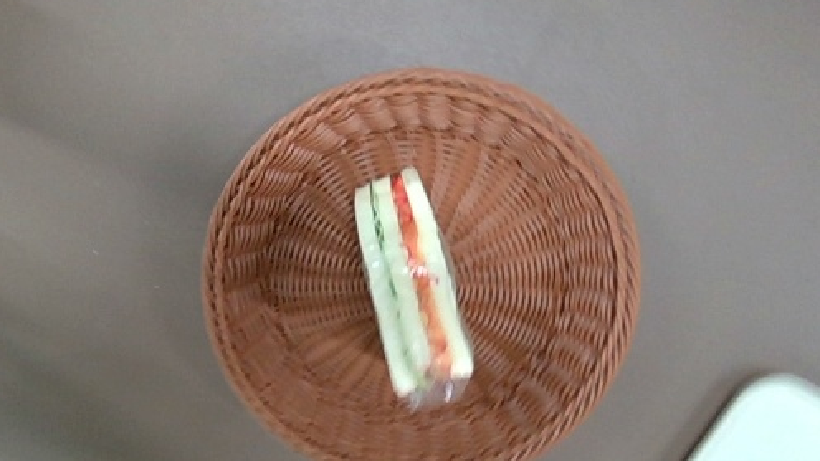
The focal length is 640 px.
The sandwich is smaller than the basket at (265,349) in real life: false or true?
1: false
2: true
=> 2
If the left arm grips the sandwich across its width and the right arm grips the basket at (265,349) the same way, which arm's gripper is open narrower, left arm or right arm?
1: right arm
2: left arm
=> 2
